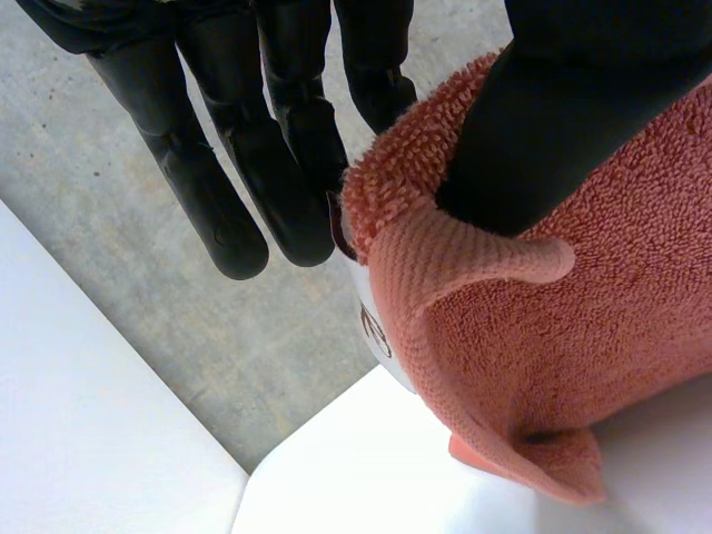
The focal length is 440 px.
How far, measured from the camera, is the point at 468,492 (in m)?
0.289

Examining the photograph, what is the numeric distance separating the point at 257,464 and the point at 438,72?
0.637 meters

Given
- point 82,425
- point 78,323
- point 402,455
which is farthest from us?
point 78,323

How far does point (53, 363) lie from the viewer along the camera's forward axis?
1.616 ft

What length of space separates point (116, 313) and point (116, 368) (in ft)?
0.313

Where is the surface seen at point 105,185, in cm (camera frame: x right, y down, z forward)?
(-35.5, -12.1, 61.1)

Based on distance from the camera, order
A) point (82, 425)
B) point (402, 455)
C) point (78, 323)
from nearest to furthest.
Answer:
point (402, 455), point (82, 425), point (78, 323)

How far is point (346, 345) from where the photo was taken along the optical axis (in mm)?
655

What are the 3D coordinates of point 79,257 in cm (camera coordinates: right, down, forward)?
(-39.6, -1.9, 61.9)

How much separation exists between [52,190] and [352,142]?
0.427m

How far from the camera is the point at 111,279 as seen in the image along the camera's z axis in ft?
2.050

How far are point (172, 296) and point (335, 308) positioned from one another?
0.237 m

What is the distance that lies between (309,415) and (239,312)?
189 millimetres

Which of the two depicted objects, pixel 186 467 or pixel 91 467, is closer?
pixel 91 467

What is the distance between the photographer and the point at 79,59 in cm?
59.4

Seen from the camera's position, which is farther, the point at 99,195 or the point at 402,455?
the point at 99,195

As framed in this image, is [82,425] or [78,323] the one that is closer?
[82,425]

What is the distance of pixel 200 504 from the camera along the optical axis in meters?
0.518

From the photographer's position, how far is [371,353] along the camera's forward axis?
658 millimetres

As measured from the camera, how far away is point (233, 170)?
2.032 ft

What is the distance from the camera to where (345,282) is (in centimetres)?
64.5

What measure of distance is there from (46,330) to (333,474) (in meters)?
0.377

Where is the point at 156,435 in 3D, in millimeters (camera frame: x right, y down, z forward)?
(-251, 206, 542)
